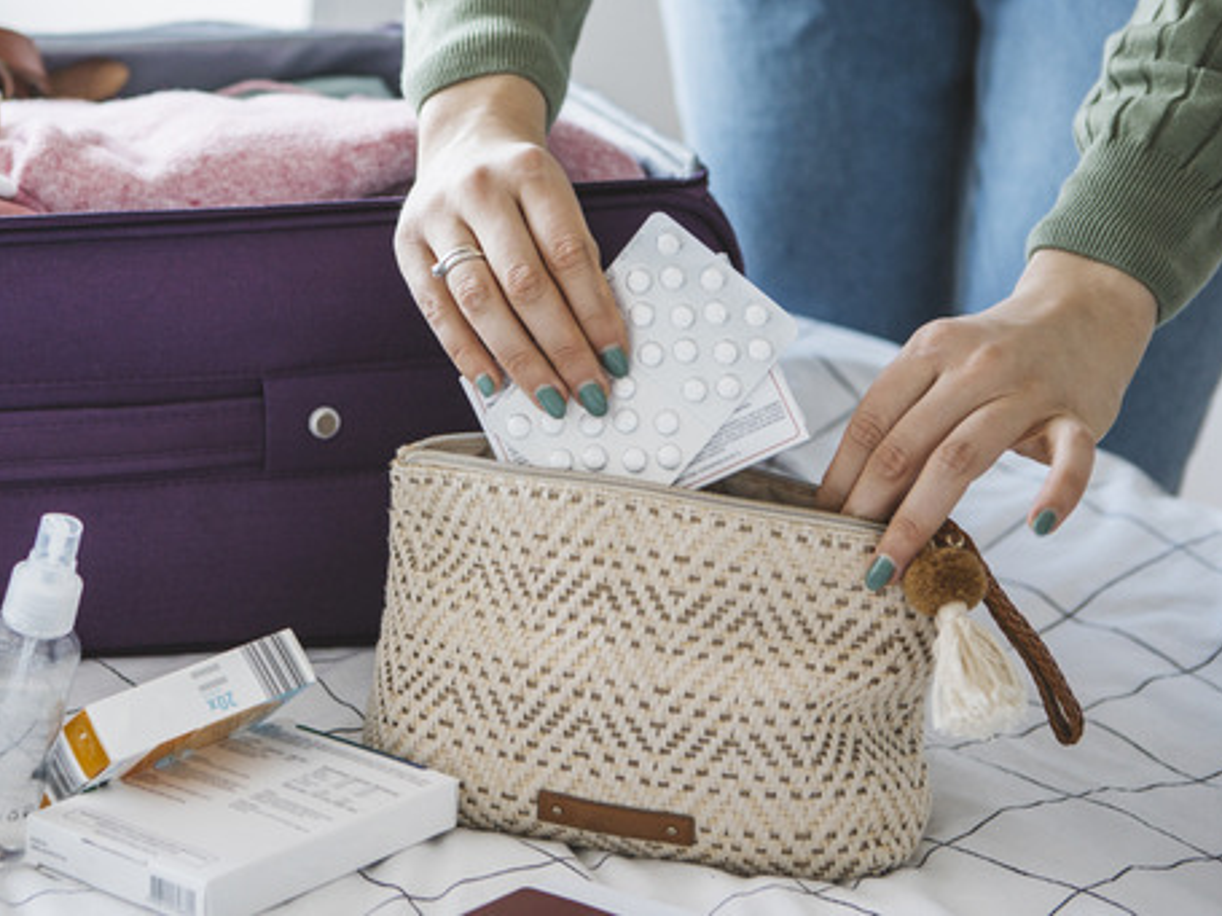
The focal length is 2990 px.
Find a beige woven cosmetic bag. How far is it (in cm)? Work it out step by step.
Pixel: (659, 667)
Opposite edges: (390, 592), (1072, 737)
Size in pixels = √((1072 - 390)² + (737 - 592)²) = 697 px
Real size ≈ 26.4 cm
Depth = focal length × real size / size in pixels = 2990 × 26.4 / 697 = 113.3 cm
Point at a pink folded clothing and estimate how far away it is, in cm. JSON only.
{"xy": [229, 151], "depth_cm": 134.8}
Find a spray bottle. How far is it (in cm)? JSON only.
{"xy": [14, 702], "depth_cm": 114.5}
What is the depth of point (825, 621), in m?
1.114
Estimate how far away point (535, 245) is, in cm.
116.8
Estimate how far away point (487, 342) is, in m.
1.162
